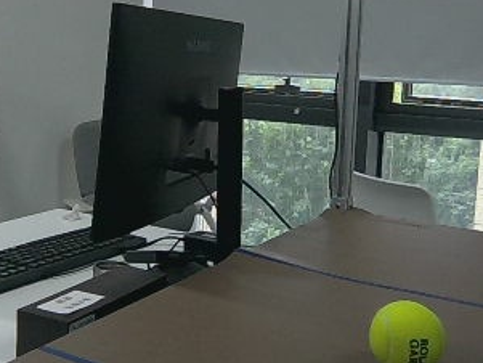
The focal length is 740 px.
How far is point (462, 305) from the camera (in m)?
0.90
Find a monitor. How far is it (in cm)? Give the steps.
Pixel: (172, 98)
Endpoints: (167, 216), (186, 14)
Size in pixels = √((186 − 167)² + (216 − 14)²) = 203 px
Real size ≈ 31.3 cm
Distance from the camera = focal length × real size ÷ size in pixels = 740 × 31.3 ÷ 203 = 114.1 cm
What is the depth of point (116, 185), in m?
1.00
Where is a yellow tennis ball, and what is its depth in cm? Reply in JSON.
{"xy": [406, 331], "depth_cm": 68.0}
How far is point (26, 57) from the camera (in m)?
2.37
